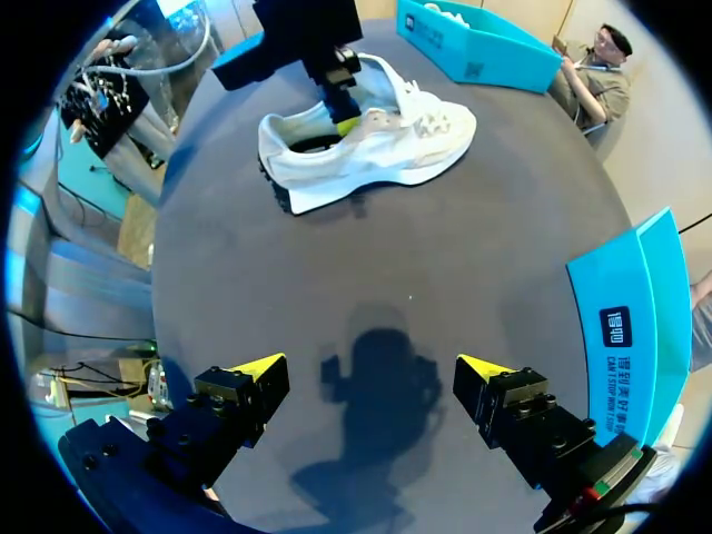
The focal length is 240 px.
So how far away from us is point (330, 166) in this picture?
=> Somewhere near 21.7 centimeters.
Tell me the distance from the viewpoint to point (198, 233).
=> Somewhere near 28.3 centimeters.
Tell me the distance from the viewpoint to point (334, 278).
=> Somewhere near 26.3 centimeters.
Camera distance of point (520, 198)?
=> Maybe 28.1 centimeters.
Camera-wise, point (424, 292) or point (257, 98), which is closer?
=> It looks like point (424, 292) is nearer.
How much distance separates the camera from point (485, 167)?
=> Close to 29.2 centimeters.
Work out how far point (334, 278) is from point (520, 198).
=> ~28.5 centimeters
